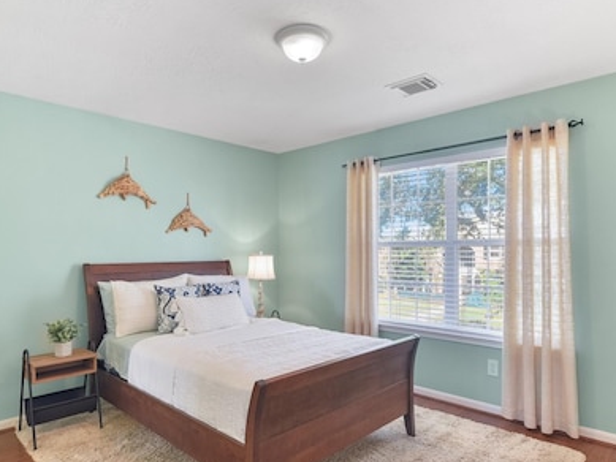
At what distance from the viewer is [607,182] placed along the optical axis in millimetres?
2929

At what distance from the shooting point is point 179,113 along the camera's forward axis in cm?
363

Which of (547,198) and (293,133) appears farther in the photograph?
(293,133)

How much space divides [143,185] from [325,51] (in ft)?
7.18

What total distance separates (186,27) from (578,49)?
229cm

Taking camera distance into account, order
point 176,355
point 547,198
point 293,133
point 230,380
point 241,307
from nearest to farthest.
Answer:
point 230,380 < point 176,355 < point 547,198 < point 241,307 < point 293,133

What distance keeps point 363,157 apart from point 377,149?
17 cm

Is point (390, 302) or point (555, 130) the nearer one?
point (555, 130)

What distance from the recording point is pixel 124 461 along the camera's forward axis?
2499mm

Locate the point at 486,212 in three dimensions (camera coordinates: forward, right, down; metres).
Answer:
(3.49, 1.46, -0.14)

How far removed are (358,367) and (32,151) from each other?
9.65 feet

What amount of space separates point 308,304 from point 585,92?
10.4 ft

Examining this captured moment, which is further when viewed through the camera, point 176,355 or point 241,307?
point 241,307

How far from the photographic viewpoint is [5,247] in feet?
9.98

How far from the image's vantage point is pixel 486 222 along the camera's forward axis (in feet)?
11.4

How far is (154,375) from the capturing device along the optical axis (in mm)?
2607

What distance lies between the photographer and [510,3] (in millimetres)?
2117

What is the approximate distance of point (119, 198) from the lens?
12.2 feet

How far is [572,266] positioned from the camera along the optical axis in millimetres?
3018

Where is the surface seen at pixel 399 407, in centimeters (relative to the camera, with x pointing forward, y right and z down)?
(283, 63, 122)

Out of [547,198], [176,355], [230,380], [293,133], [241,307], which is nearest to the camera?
[230,380]

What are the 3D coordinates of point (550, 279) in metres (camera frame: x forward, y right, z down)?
(3.01, 1.72, 0.35)

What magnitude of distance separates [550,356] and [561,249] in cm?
77
